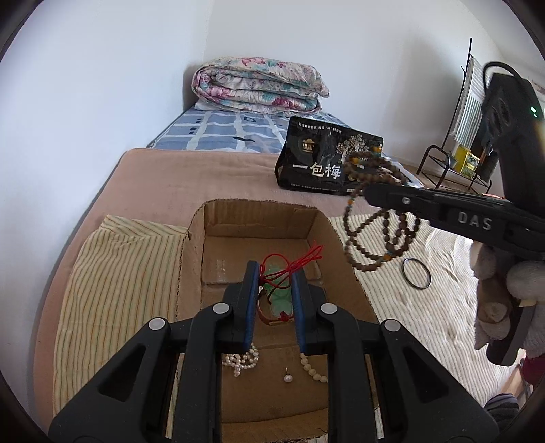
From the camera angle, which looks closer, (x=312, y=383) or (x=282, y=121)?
(x=312, y=383)

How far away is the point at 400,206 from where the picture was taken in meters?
0.132

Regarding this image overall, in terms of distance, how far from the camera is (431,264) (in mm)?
319

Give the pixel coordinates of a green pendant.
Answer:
(278,272)

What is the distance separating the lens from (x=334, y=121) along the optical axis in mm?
1263

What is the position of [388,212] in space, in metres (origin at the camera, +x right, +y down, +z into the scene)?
(0.092, -0.002, 0.150)

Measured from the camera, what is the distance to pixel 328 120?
1252 mm

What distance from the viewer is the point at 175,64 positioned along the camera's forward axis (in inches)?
25.43

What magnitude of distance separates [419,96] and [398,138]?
0.522 meters

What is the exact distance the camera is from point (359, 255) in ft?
0.995

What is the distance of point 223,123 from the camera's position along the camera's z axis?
80.8cm

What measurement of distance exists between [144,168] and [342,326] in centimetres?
48.2

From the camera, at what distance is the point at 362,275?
0.283 m

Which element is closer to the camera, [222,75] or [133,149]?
[133,149]

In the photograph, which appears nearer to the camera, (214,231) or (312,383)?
(312,383)

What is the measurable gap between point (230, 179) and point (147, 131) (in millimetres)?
396

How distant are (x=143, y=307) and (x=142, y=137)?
1.788ft

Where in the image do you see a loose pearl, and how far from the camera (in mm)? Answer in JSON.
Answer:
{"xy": [289, 378], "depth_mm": 156}

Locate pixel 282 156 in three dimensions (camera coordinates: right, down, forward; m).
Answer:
(0.018, -0.116, 0.408)
